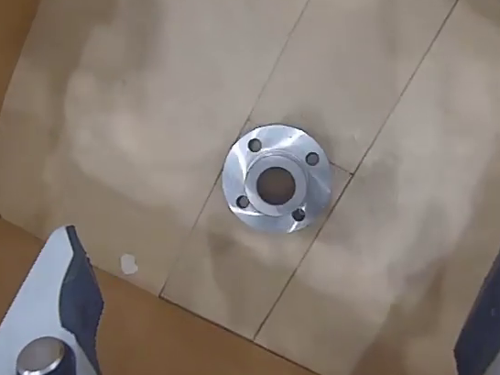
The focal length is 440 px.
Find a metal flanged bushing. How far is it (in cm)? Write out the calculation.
Position in the image: (277, 176)
Endpoints: (222, 178), (331, 178)
Apparent size = 331 − 222 = 109 px
Real size ≈ 5.5 cm
Depth = focal length × real size / apparent size = 440 × 5.5 / 109 = 22.2 cm
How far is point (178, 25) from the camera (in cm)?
20.8
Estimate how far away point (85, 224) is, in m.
0.232
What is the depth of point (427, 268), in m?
0.235
